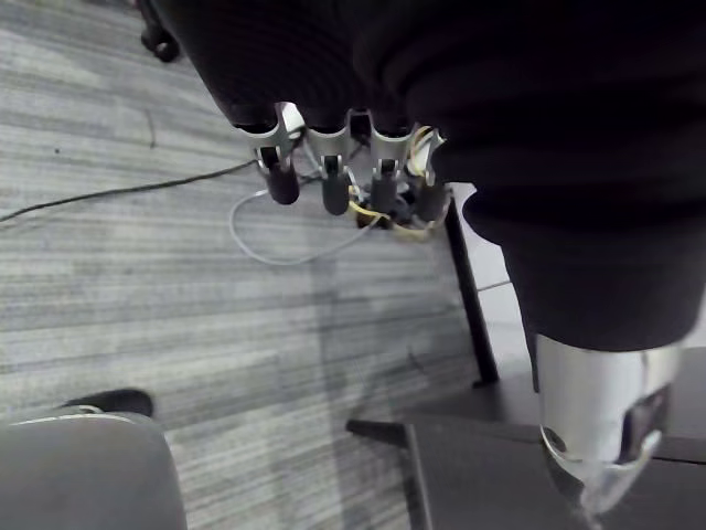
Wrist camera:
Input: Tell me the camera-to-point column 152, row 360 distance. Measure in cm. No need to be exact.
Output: Roughly 52 cm.
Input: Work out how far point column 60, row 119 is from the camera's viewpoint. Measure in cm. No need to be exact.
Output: Roughly 54 cm.
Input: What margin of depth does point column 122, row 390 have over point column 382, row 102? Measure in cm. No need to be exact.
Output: Roughly 41 cm.
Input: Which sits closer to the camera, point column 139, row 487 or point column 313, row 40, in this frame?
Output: Point column 313, row 40.
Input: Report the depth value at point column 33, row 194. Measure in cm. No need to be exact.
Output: Roughly 50 cm.
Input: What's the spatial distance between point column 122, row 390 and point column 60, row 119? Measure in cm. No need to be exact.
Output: Roughly 46 cm.
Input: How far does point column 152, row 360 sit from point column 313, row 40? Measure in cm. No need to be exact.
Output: Roughly 59 cm.
